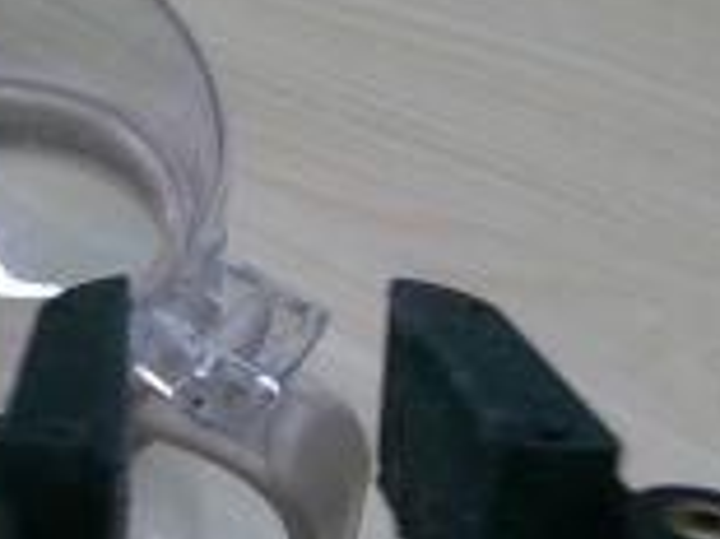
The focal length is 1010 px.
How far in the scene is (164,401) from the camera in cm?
12.4

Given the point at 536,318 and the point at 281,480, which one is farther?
the point at 536,318

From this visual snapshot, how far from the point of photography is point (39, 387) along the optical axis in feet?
0.258

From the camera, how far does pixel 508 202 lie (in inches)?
12.03

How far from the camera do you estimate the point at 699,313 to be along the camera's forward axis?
0.286 meters

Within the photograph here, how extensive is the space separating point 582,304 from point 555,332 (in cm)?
1.4

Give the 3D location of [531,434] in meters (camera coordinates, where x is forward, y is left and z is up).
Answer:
(0.078, -0.012, -0.012)

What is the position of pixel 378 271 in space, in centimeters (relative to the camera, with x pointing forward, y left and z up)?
(27.8, -0.4, -0.1)

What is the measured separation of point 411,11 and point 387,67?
36 mm

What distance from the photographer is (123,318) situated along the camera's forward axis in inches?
3.69

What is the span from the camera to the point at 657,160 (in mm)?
329

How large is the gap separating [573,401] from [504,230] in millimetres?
216

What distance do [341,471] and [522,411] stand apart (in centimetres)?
5.4

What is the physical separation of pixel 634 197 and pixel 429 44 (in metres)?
0.089

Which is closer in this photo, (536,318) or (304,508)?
(304,508)

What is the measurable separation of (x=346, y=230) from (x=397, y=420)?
18.8 cm

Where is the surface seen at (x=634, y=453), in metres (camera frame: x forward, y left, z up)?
(0.251, -0.062, -0.043)

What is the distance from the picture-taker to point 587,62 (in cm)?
36.1

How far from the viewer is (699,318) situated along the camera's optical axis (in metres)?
0.285

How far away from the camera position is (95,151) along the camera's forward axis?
0.481 feet
